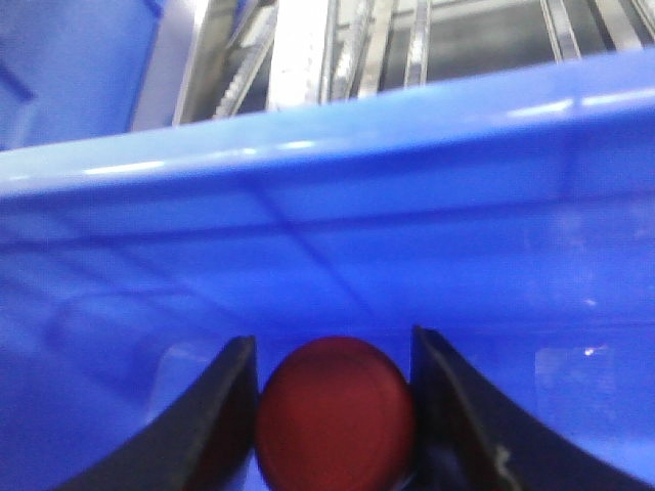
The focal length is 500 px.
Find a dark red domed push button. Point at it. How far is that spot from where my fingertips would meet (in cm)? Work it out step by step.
Where the fingertips would meet: at (337, 372), depth ≈ 11.7 cm
Dark red domed push button: at (335, 429), depth ≈ 10.2 cm
Ahead = object depth - fingertip depth = 10.2 - 11.7 = -1.5 cm
Right of the fingertips ≈ -0.1 cm
Down from the fingertips ≈ 0.8 cm
Total distance = sqrt(ahead^2 + right^2 + down^2) = sqrt((-1.5)^2 + (-0.1)^2 + 0.8^2) = 1.7 cm
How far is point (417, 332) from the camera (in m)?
0.111
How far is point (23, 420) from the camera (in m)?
0.203
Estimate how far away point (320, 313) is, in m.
0.224
